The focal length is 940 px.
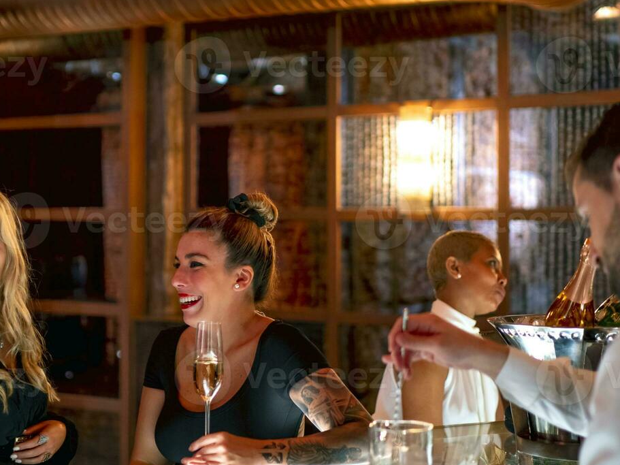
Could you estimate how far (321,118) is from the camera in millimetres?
5288

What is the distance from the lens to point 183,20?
4964 mm

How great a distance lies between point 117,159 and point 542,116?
8.20 feet

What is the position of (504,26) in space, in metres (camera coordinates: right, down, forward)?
(1.00, -1.06, 4.94)

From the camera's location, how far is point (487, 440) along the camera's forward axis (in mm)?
2126

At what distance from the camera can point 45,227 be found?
19.8ft

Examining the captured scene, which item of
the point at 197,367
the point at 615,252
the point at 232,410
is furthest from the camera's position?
the point at 232,410

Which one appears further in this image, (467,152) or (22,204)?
(22,204)

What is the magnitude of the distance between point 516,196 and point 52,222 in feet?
9.65

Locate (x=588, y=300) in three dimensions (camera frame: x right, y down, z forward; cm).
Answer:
(58, 14, 202)

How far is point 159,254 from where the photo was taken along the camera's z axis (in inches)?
219

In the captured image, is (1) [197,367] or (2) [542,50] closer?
(1) [197,367]

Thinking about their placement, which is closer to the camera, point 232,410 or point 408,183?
point 232,410

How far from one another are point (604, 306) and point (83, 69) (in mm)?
4448

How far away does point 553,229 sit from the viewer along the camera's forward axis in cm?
489

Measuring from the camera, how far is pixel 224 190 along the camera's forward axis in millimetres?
5619

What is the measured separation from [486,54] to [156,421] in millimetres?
3140

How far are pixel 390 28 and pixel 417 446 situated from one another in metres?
4.11

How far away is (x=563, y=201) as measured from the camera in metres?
4.87

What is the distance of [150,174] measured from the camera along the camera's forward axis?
5645 mm

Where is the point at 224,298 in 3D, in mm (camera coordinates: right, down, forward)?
(-247, 190, 2705)

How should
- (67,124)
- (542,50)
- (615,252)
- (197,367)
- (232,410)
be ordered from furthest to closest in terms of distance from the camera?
(67,124), (542,50), (232,410), (197,367), (615,252)

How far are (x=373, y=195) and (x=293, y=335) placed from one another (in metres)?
2.68
